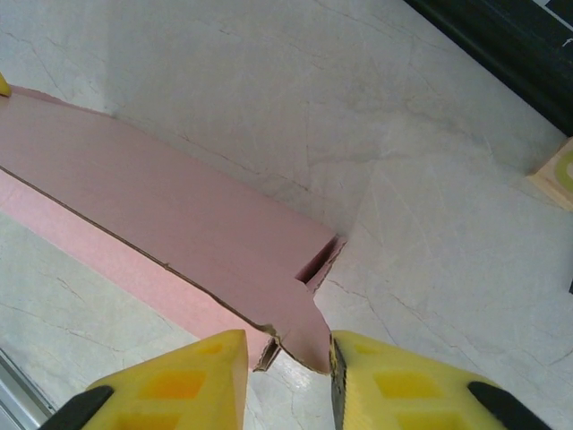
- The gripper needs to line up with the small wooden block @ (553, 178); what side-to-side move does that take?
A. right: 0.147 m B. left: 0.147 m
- A
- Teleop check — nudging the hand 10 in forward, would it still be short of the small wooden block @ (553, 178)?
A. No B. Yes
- A
